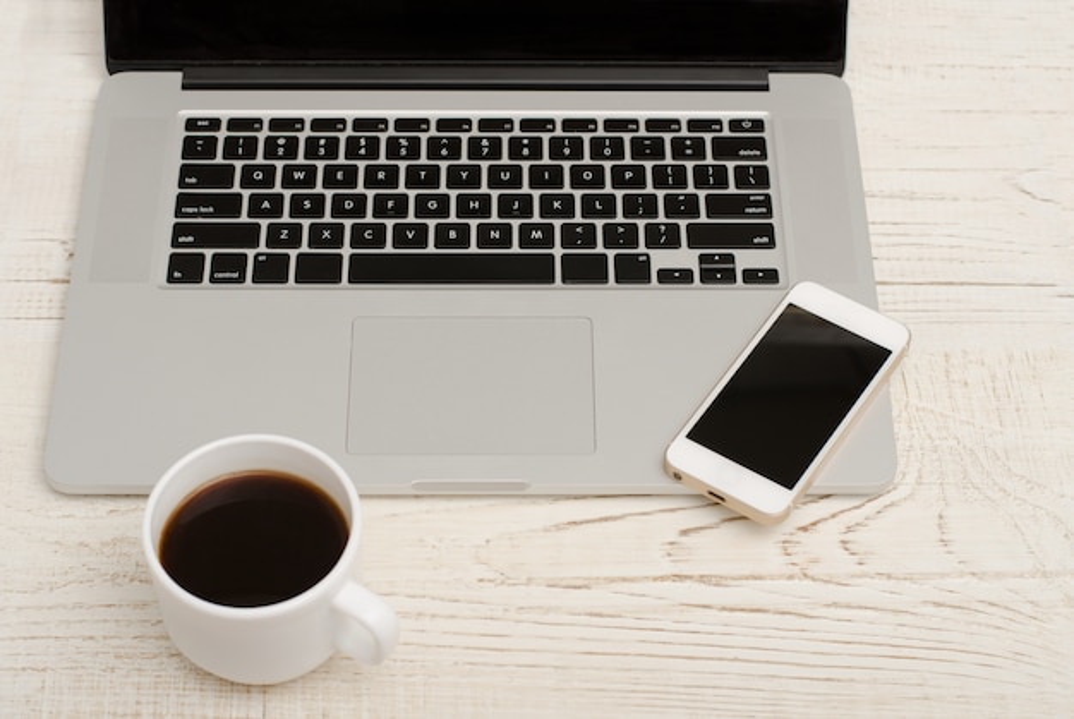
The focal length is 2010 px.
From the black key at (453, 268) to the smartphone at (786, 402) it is 16 cm.
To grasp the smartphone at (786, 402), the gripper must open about 6 cm.
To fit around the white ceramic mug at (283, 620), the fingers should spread 8 cm.
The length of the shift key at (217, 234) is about 4 cm.
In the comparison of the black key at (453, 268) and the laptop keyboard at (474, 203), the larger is the laptop keyboard.
